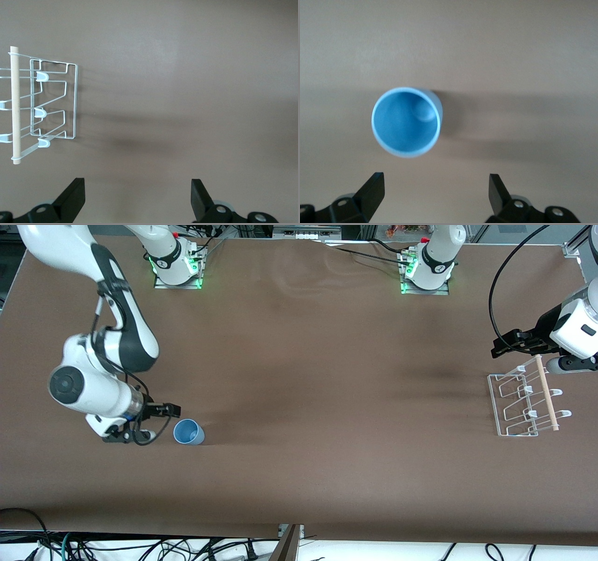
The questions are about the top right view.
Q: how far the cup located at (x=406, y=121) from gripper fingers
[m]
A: 0.134
